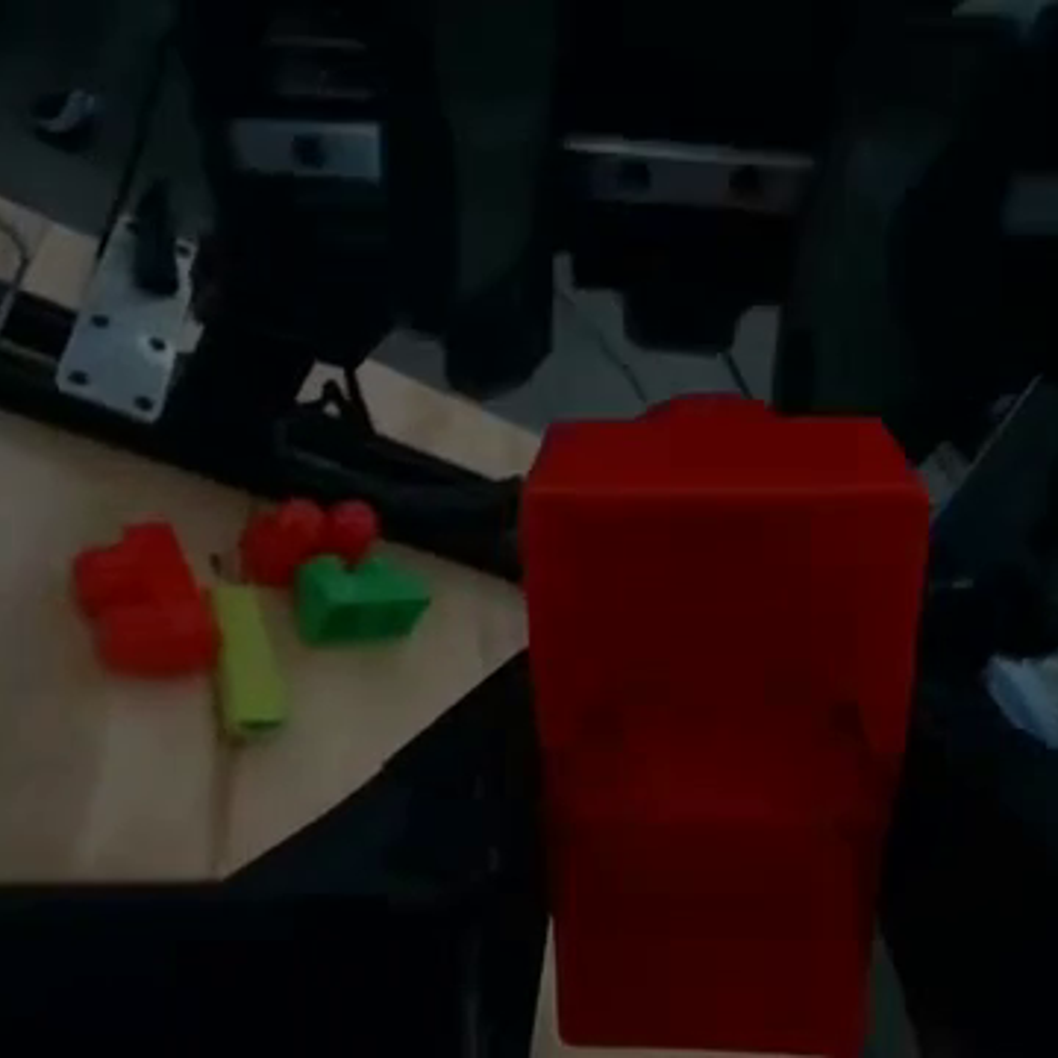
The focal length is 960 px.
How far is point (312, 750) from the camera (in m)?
0.431
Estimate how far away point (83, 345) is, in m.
0.486
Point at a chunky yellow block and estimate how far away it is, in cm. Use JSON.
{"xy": [248, 662], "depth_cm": 42.3}
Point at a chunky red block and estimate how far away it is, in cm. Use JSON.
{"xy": [136, 589], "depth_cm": 40.2}
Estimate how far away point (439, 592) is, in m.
0.563
